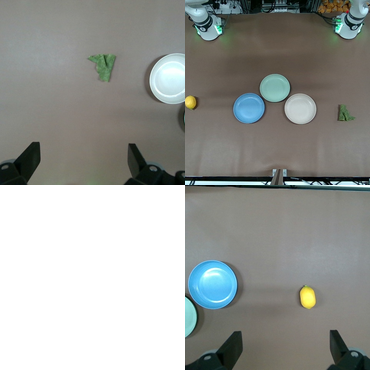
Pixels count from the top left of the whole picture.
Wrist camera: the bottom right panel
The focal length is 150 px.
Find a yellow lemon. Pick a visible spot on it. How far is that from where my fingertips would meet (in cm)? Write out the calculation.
Where the fingertips would meet: at (286, 332), depth: about 16.4 cm
Yellow lemon: at (308, 296), depth: about 56.3 cm
Ahead = object depth - fingertip depth = 56.3 - 16.4 = 39.9 cm
Right of the fingertips: about 5.6 cm
Down from the fingertips: about 1.1 cm
Straight-line distance = sqrt(ahead^2 + right^2 + down^2) = sqrt(39.9^2 + 5.6^2 + 1.1^2) = 40.3 cm
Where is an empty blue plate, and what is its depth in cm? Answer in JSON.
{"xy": [212, 284], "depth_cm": 60.9}
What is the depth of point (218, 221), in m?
0.610
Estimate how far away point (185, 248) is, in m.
0.615
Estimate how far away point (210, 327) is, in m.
0.627
